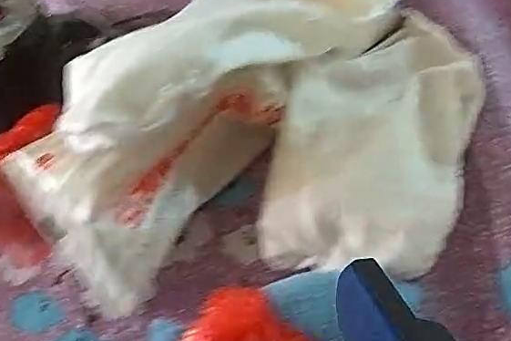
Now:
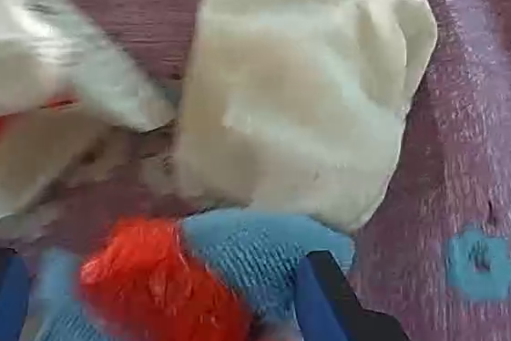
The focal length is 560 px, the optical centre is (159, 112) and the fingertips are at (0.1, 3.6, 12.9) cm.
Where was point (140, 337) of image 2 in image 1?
out of view
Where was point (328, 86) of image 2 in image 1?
[391, 151]
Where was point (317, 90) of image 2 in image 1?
[381, 156]
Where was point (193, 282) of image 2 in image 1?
[282, 339]
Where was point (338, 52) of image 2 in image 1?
[397, 119]
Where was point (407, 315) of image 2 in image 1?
out of view
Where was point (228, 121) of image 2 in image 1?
[305, 193]
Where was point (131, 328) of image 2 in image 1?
out of view
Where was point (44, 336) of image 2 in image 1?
out of view
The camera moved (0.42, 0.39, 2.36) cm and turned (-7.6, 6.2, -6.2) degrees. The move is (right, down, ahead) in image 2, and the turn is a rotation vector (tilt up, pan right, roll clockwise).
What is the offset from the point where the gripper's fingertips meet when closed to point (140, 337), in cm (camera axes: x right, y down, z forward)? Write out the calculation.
Same point in image 1: out of view, so can't triangulate
Estimated depth ≈ 11.8 cm
Right of the camera ≈ -0.4 cm
Down from the camera ≈ 5.0 cm
From the fingertips = (right, down, depth) - fingertips = (-0.4, 5.0, 11.8) - (0.1, 3.6, 12.9) = (-0.5, 1.4, -1.1) cm
Is that point where the fingertips would close? maybe
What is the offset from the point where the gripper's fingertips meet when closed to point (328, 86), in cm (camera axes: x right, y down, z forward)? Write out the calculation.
Same point in image 1: (391, 151)
Lens distortion: too large to triangulate
Estimated depth ≈ 15.2 cm
Right of the camera = (x - centre x) * depth / focal length = (328 - 159) * 15.2 / 560 = 4.6 cm
Down from the camera = (y - centre y) * depth / focal length = (86 - 112) * 15.2 / 560 = -0.7 cm
From the fingertips = (right, down, depth) - fingertips = (4.6, -0.7, 15.2) - (0.1, 3.6, 12.9) = (4.5, -4.3, 2.3) cm
Is that point where the fingertips would close? no
